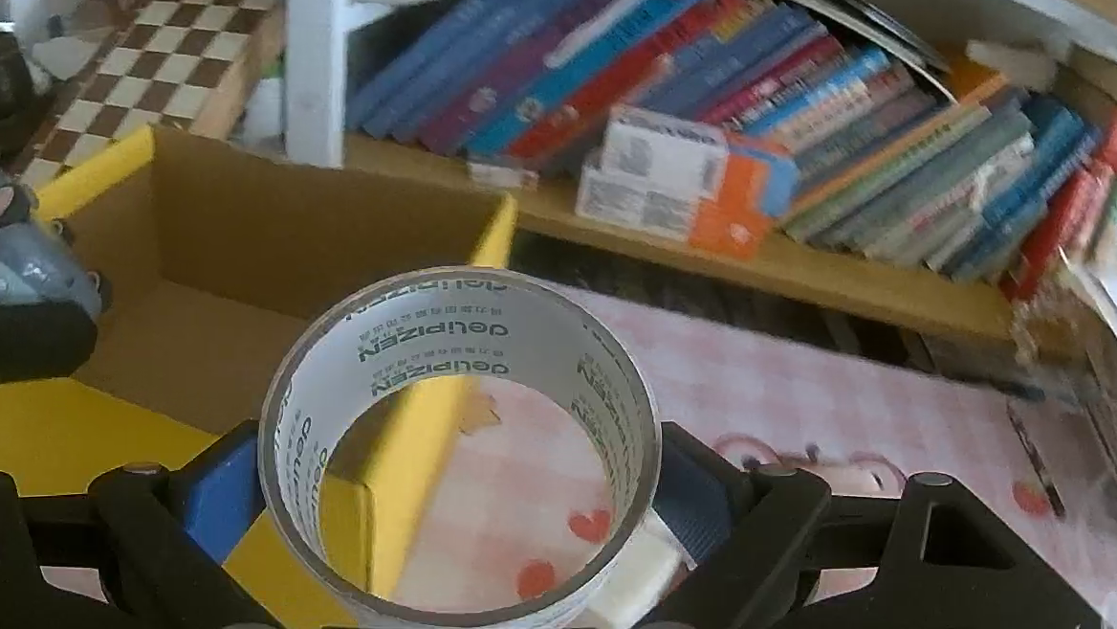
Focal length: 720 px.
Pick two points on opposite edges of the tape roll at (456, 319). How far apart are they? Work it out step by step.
True size ≈ 7.1 cm
Edge pixels: (258, 448), (660, 448)
Apparent size = 660 − 258 = 402 px
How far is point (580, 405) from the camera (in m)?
0.158
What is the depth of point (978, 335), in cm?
46.2
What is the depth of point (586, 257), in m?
0.584
